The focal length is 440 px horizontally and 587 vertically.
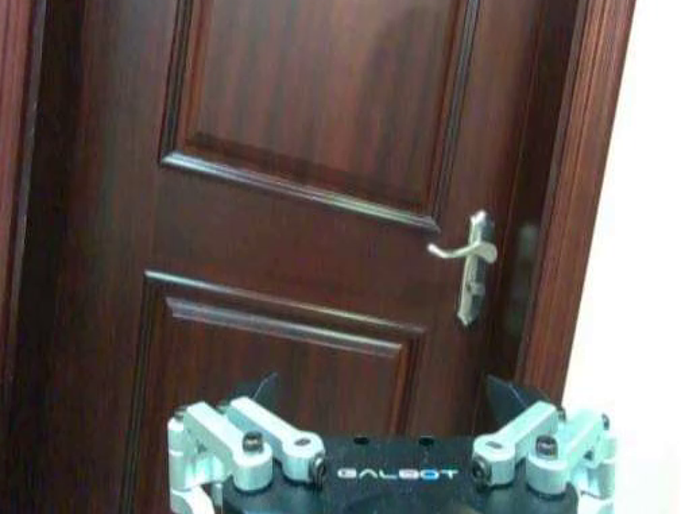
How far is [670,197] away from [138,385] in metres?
0.874

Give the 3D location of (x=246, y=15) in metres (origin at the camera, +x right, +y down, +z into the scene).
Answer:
(-0.143, -0.272, 0.660)

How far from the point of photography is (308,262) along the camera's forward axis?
71.1cm

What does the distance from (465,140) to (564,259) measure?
8.29 inches

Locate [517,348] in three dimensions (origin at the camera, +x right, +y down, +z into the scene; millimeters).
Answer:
(277, 108, 683)

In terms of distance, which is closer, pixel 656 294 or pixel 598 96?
pixel 598 96

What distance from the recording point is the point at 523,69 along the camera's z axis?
72.2 centimetres

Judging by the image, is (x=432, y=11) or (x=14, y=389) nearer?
(x=14, y=389)

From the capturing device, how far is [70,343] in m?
0.681

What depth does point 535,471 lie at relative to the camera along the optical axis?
12.5 centimetres

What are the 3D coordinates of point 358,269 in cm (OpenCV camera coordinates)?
(2.8, 1.4, 72.3)

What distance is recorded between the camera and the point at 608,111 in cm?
62.4

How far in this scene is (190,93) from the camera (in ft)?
2.174

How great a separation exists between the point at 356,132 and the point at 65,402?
544 millimetres

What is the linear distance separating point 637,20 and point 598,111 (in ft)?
0.430

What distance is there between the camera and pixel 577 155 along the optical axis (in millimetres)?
631

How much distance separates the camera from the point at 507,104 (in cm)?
72.5

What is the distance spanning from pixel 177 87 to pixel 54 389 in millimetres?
384

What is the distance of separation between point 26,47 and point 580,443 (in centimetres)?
64.4

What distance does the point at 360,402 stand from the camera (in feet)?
2.463
